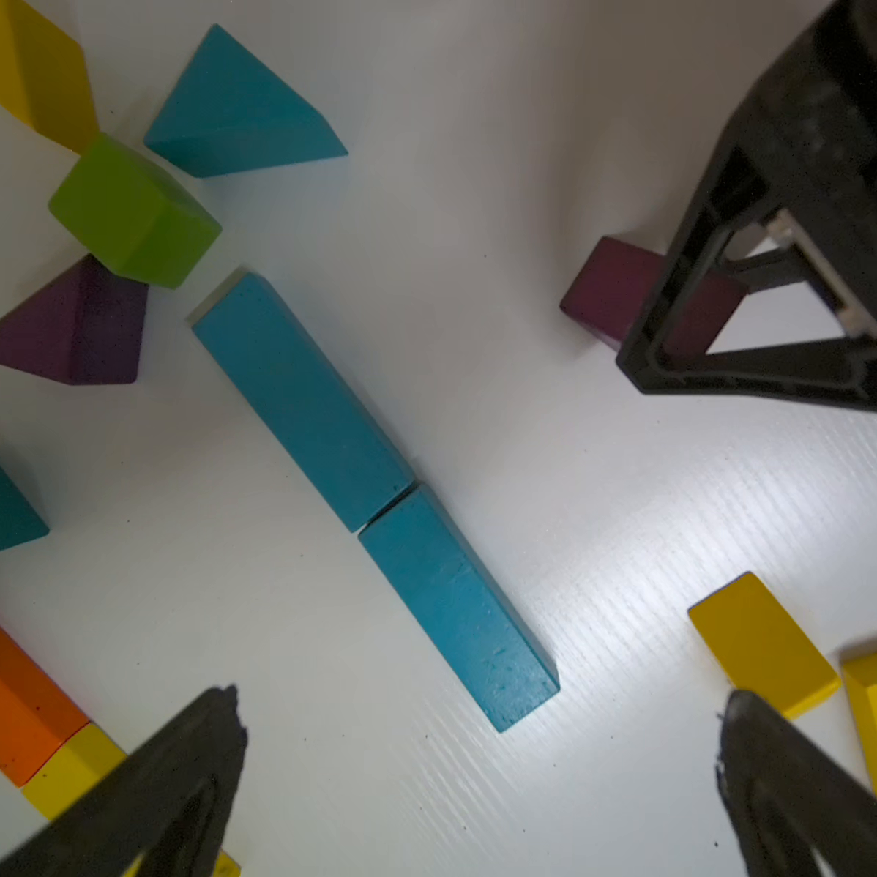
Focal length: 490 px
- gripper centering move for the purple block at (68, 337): 13cm to the left, then 4cm up.
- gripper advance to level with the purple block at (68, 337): 9cm.
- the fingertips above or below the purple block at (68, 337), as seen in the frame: Below.
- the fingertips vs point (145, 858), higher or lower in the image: Higher.
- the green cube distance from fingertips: 17cm.
